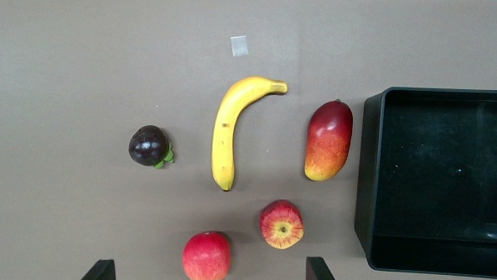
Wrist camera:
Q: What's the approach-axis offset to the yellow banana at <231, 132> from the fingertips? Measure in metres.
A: 0.325 m
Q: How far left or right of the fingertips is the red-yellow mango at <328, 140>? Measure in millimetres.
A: right 143 mm
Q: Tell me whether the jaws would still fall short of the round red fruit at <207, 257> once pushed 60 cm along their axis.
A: no
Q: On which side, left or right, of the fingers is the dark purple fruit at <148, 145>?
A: left
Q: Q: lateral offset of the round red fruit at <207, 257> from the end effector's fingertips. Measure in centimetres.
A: left 2.8 cm
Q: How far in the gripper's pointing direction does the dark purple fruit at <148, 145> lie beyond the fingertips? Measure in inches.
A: 12.4 in
